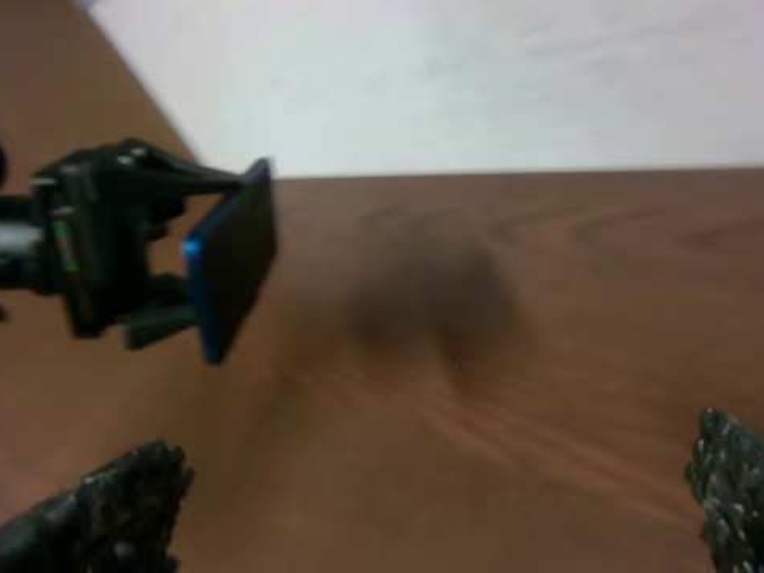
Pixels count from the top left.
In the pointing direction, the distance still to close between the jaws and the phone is 188 mm.
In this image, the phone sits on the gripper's left.
